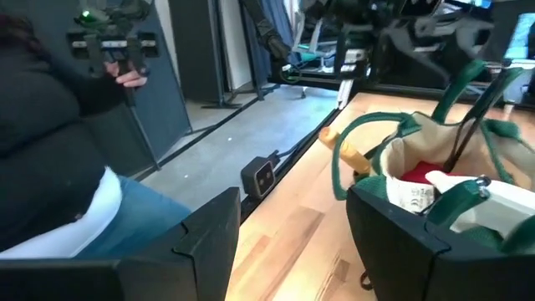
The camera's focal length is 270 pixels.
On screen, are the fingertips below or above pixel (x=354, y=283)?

Above.

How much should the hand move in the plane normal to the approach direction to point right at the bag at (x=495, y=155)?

Right 0.192 metres and down 0.033 metres.

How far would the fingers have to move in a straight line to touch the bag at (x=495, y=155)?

0.234 metres.

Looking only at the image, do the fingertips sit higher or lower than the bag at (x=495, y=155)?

Lower.

